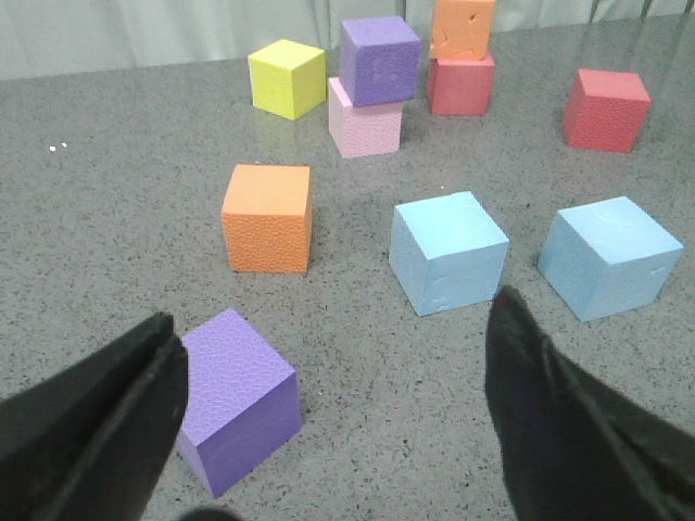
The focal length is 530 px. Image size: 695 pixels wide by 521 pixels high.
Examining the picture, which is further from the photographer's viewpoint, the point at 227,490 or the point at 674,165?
the point at 674,165

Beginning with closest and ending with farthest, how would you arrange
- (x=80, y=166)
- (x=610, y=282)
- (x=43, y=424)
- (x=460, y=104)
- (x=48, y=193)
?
(x=43, y=424)
(x=610, y=282)
(x=48, y=193)
(x=80, y=166)
(x=460, y=104)

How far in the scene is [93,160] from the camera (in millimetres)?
528

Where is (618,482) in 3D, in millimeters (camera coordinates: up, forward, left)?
(-32, 70, -35)

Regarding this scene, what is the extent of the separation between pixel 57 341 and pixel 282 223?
0.171m

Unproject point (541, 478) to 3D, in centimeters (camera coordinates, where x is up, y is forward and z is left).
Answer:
(-4.0, 8.9, -3.2)

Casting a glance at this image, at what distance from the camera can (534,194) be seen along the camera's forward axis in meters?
0.493

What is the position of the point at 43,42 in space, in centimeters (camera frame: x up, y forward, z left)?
(23.2, 64.3, 36.5)

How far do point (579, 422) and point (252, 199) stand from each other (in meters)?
0.327

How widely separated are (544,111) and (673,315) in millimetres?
301

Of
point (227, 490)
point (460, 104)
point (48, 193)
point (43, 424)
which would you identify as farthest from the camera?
point (460, 104)

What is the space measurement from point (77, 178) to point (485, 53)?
427 mm

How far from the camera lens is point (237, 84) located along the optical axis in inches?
25.90

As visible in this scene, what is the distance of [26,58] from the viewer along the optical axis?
648 mm

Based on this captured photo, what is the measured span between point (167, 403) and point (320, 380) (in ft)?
0.832

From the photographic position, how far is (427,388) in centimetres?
34.0

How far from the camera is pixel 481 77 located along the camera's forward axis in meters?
0.574

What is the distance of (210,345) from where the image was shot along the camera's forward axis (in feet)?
0.950

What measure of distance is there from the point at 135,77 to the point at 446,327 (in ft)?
1.681

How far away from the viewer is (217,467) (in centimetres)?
27.0

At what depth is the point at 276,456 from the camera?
305 millimetres

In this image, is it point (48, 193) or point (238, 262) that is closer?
point (238, 262)
